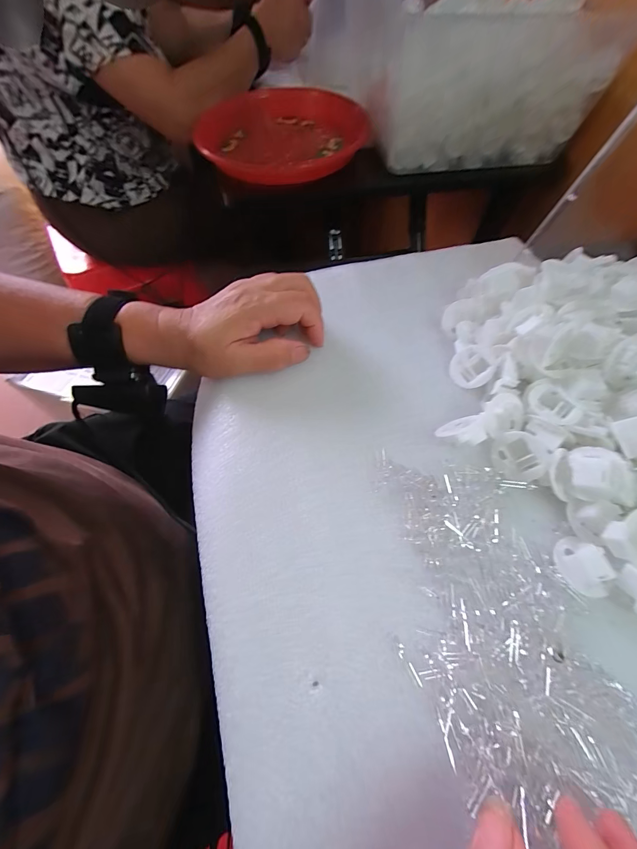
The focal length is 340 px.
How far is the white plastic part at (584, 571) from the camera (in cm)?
19.1
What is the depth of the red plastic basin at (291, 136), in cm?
47.9
